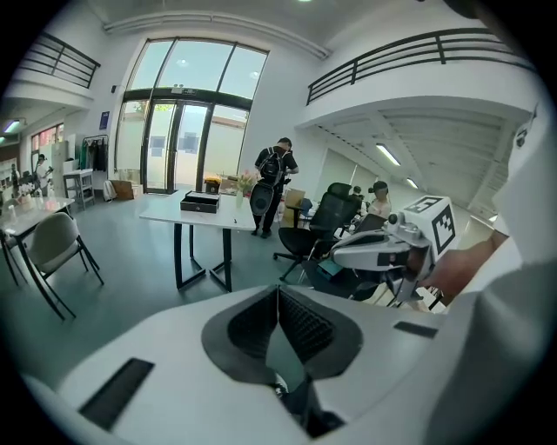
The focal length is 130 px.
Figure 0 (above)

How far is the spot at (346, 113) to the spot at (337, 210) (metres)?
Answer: Roughly 1.83 meters.
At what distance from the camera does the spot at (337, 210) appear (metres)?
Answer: I'd estimate 1.35 meters.
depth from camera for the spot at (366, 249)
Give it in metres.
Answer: Depth: 0.15 meters.
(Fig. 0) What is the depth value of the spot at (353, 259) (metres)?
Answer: The spot at (353, 259) sits about 0.15 meters away.
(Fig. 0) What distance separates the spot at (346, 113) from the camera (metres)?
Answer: Looks like 1.71 meters.
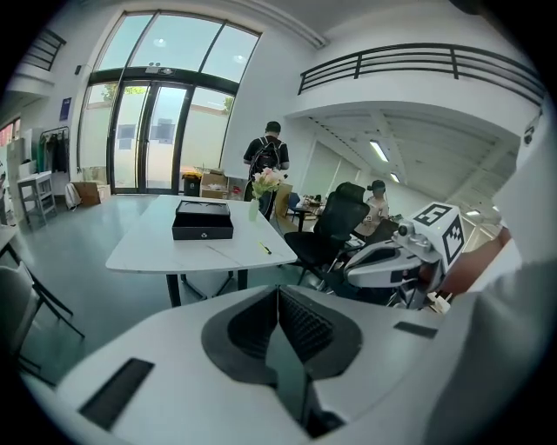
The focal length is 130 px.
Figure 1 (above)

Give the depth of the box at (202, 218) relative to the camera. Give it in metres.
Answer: It's roughly 0.55 meters from the lens.
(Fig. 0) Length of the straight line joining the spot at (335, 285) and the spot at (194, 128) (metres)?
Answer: It's about 4.11 meters.
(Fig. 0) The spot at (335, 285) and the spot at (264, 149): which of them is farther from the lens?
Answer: Farther: the spot at (264, 149)
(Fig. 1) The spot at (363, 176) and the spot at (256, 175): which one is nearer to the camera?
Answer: The spot at (256, 175) is in front.
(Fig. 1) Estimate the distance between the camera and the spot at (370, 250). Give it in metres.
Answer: About 0.19 meters.
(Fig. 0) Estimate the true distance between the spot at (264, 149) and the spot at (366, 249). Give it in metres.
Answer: I'd say 2.02 meters.
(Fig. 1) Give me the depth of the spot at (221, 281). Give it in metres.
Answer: That's 1.14 meters.
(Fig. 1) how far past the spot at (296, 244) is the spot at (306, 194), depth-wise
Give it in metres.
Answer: 2.98 meters, approximately.
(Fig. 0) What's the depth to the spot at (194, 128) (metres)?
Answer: The spot at (194, 128) sits about 2.52 meters away.
